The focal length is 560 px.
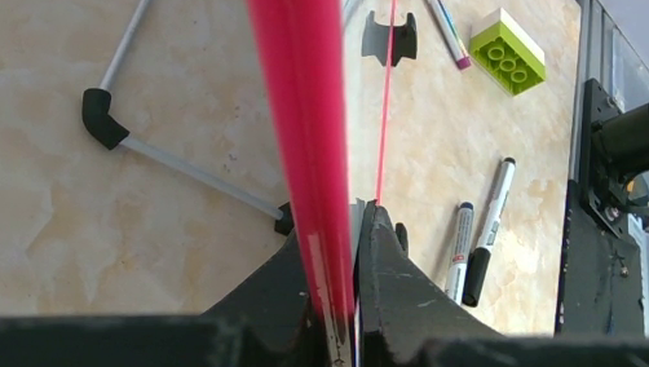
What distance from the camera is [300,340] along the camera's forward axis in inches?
2.99

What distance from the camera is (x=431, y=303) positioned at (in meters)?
0.09

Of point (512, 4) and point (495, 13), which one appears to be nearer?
point (495, 13)

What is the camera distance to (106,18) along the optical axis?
0.25 metres

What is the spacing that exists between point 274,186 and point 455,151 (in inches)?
6.71

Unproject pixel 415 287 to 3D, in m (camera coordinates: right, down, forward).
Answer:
(0.016, 0.018, 0.097)

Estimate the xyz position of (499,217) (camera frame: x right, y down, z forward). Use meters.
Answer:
(0.123, 0.024, 0.389)

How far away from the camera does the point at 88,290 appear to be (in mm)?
208

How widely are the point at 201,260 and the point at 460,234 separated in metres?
0.18

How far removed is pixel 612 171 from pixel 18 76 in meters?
0.52

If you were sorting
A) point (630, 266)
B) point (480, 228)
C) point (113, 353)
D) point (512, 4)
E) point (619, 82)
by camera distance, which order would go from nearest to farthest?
point (113, 353)
point (480, 228)
point (630, 266)
point (512, 4)
point (619, 82)

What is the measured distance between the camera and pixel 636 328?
1.574 ft

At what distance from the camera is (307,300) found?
3.56 inches

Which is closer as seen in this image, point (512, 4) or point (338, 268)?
point (338, 268)

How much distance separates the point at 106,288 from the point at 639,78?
2.567 feet

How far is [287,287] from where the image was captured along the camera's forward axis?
9.4 cm

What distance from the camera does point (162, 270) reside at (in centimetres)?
22.8

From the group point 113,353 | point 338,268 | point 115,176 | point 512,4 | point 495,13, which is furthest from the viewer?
point 512,4

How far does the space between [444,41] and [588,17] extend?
38.2 centimetres

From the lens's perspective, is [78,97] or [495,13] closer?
[78,97]

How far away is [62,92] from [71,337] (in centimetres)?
21.6

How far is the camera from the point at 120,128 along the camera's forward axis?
230mm

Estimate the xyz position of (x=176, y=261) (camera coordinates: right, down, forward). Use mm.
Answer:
(-61, 32, 233)
